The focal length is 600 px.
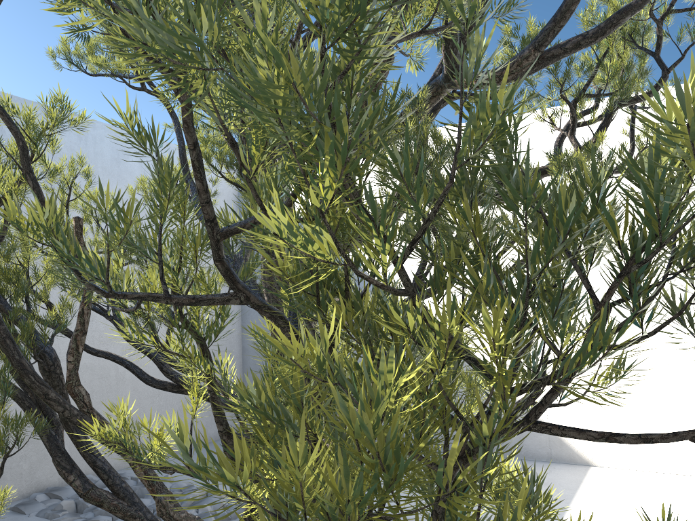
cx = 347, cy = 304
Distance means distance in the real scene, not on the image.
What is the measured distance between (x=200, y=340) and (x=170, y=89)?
1.13 feet

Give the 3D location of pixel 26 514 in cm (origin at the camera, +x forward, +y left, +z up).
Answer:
(376, 201, -132)

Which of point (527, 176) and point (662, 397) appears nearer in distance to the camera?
point (527, 176)

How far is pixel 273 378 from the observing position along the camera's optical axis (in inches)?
21.8

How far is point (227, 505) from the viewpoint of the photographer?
12.5 ft

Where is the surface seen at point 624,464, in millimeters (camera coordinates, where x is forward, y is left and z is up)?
(4418, -2041, -1181)

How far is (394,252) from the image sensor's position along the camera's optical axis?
1.03 feet

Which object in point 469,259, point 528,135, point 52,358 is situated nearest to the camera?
point 469,259

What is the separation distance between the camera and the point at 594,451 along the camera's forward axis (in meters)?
4.52

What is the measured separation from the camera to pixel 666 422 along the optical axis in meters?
4.28

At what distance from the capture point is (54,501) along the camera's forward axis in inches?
157

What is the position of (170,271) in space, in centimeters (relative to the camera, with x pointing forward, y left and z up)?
(53, 16, 3)

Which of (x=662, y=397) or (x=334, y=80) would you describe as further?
(x=662, y=397)

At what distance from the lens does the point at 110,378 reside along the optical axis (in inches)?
186

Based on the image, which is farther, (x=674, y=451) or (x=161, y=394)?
(x=161, y=394)

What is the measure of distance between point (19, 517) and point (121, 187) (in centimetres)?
255

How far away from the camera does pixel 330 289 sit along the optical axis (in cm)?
38

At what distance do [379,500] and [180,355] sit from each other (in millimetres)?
383

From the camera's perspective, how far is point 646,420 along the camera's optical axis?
14.3ft

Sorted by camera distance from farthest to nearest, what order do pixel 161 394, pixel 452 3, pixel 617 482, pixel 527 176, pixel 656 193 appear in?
pixel 161 394, pixel 617 482, pixel 452 3, pixel 527 176, pixel 656 193

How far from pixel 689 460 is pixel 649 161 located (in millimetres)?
4708

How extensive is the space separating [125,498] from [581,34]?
146 cm

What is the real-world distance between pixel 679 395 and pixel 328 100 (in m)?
4.71
